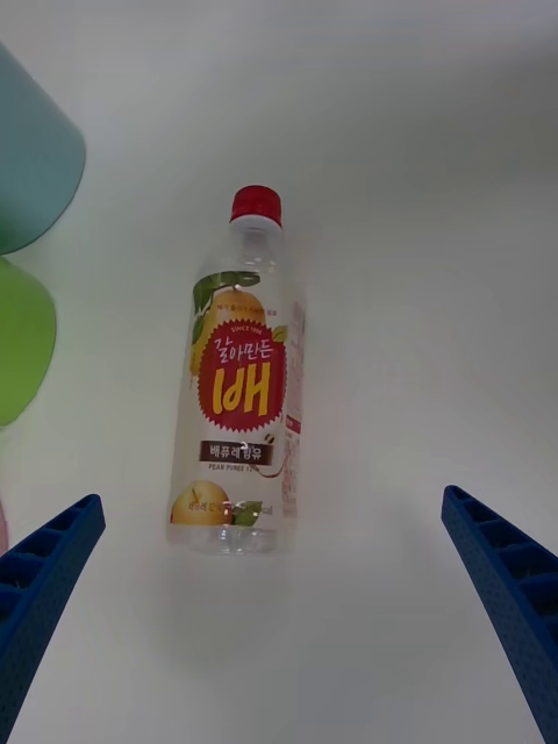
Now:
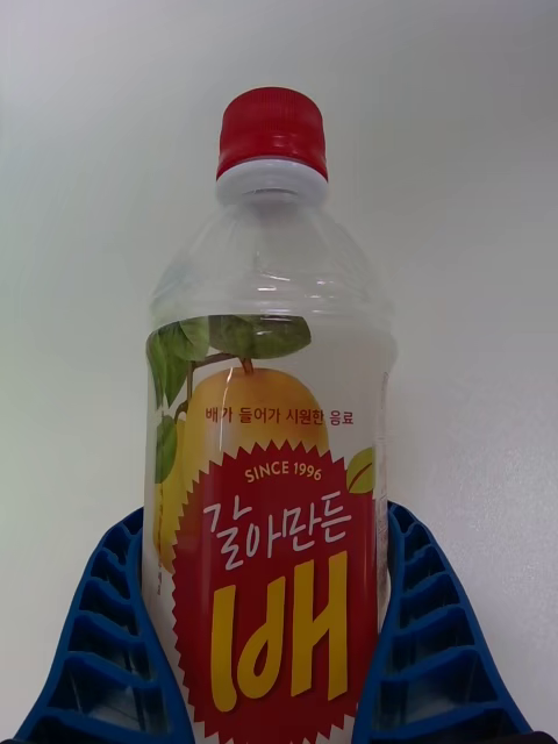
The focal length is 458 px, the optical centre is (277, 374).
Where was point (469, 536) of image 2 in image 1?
[347, 389]
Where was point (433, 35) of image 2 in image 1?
[354, 125]
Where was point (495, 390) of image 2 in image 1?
[367, 316]
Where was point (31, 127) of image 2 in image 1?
[102, 154]
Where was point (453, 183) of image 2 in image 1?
[357, 208]
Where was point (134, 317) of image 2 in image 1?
[169, 279]
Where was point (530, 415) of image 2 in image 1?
[382, 328]
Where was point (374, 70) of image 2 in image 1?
[322, 141]
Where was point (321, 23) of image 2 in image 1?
[294, 109]
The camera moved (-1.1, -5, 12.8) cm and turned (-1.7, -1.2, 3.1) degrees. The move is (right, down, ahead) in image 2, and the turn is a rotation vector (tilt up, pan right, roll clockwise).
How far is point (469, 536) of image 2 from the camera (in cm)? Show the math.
Match in image 1: (347, 389)
Lens distortion: small
Corrected for the turn = (347, 389) rotated by (1.7, 1.2, -3.1) degrees = (357, 371)
Shift in y = 371 - 536 = -165 px
Pixels from centre = 371 - 374 = -3 px
Depth = (focal length * move down - pixels from centre * move ahead) / shift = (458 * (-5) - (-3) * 12.8) / (-165) = (-2290 - (-38.4)) / (-165) = -2251.6 / (-165) = 13.6 cm
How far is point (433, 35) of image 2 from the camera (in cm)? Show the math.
Match in image 1: (354, 125)
Lens distortion: small
Corrected for the turn = (354, 125) rotated by (1.7, 1.2, -3.1) degrees = (351, 102)
Shift in x = 351 - 433 = -82 px
Pixels from centre = 351 - 277 = 74 px
Depth = (focal length * move right - pixels from centre * move ahead) / shift = (458 * (-1.1) - 74 * 12.8) / (-82) = (-503.8 - 947.2) / (-82) = -1451 / (-82) = 17.7 cm
